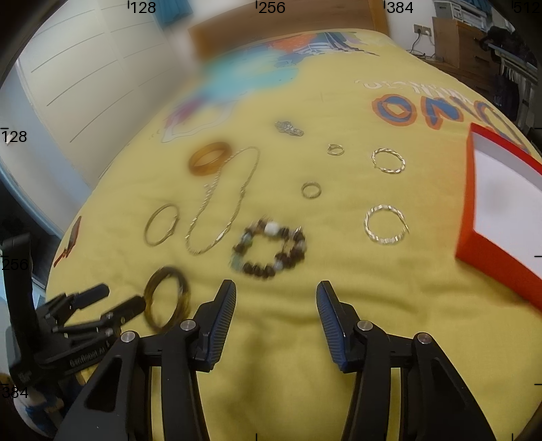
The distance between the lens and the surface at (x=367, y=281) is 14.5 cm.
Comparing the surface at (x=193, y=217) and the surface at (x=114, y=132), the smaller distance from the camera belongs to the surface at (x=193, y=217).
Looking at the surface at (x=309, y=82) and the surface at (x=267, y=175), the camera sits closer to the surface at (x=267, y=175).
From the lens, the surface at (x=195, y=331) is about 6.9 cm away.
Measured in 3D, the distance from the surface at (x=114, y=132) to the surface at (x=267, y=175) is 131.2 cm.
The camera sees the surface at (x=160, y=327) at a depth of 17.6 cm.
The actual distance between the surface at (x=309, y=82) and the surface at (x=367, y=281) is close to 47.6 cm.
